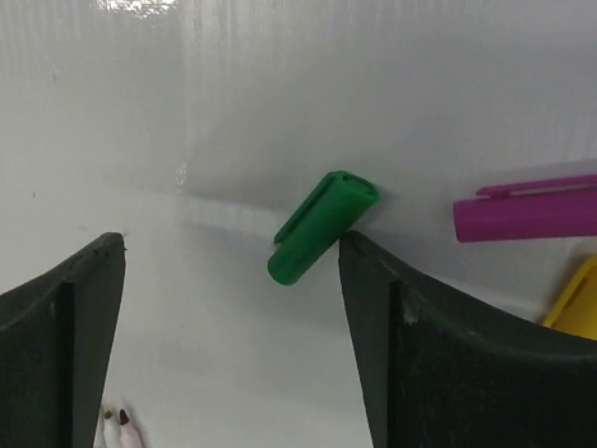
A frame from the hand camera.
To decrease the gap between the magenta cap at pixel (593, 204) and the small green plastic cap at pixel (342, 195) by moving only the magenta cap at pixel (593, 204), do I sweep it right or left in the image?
Left.
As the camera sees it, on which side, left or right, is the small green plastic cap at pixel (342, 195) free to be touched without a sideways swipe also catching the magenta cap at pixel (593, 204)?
Left.
